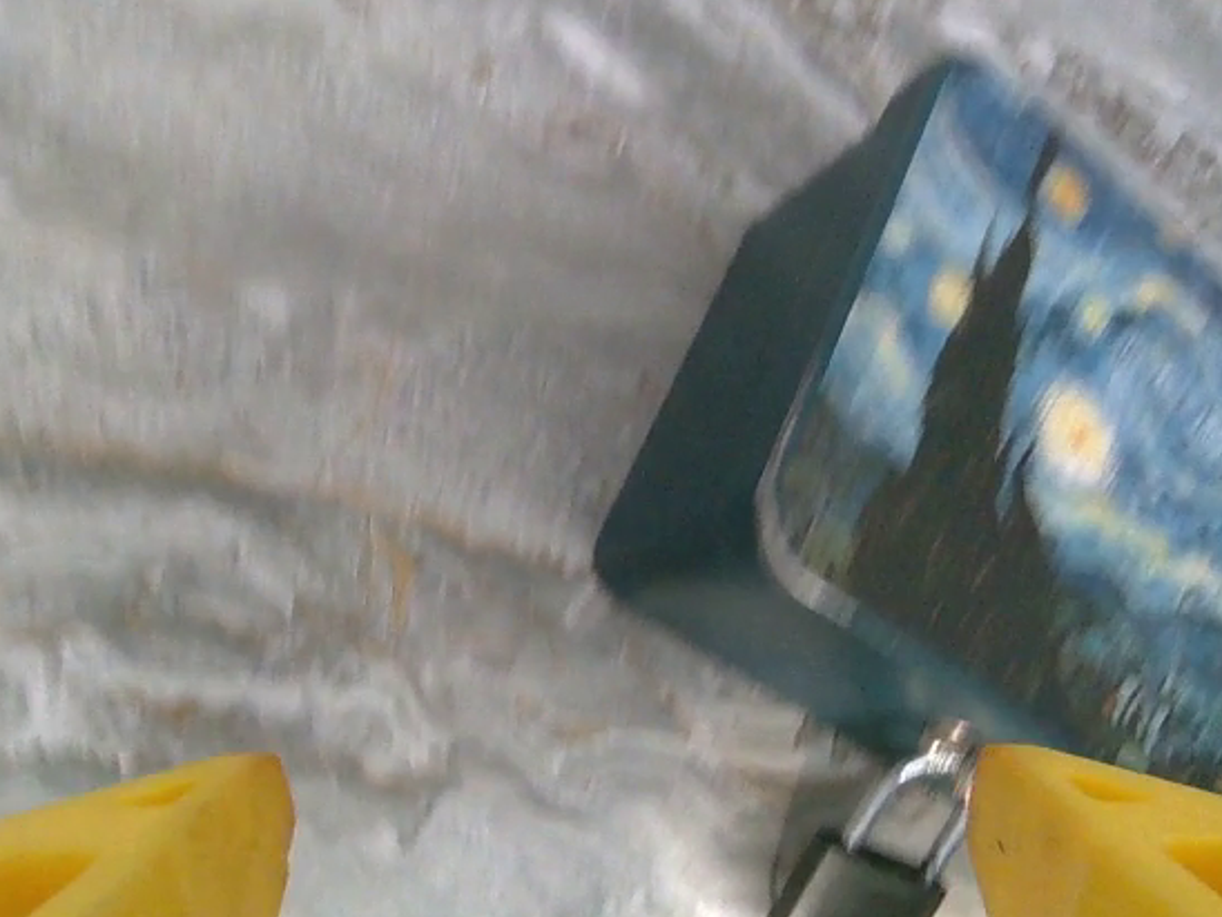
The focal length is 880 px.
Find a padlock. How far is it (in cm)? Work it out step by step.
Pixel: (852, 911)
Endpoints: (810, 843), (933, 915)
Apparent size = √((933 − 810)² + (915 − 843)²) = 143 px
Actual size ≈ 3.3 cm
Depth = focal length × actual size / apparent size = 880 × 3.3 / 143 = 20.3 cm
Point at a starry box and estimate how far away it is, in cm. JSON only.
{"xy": [975, 460], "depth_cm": 16.2}
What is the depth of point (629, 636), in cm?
20.8
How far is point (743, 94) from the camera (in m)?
0.256
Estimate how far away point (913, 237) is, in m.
0.167
